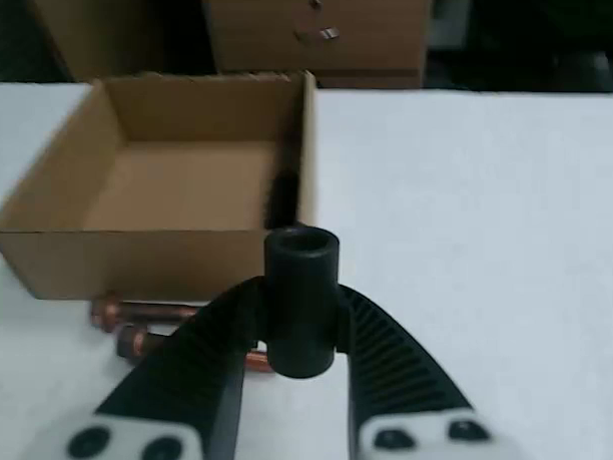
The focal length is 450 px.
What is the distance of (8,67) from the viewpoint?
835 mm

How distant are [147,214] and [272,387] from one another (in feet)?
0.442

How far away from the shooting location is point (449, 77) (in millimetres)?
1333

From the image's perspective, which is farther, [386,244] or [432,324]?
[386,244]

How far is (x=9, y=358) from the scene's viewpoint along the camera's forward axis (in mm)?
213

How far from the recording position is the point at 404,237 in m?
0.251

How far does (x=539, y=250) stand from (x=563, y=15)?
1.053 m

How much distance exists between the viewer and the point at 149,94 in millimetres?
300

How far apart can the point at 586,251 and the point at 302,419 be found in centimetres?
16.9

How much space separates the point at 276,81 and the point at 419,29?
66.8cm

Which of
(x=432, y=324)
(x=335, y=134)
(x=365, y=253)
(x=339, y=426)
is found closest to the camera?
(x=339, y=426)

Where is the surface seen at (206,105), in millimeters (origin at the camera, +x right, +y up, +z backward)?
(-67, 83, -303)

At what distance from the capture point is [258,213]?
0.875 feet

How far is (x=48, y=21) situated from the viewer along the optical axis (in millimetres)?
779

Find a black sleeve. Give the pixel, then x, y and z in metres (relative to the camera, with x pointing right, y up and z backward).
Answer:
(299, 288), at (-0.002, -0.014, -0.113)

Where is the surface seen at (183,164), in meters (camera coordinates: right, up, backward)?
(-0.082, 0.044, -0.304)

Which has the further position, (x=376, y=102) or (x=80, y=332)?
(x=376, y=102)

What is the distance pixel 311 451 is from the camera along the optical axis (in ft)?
0.581
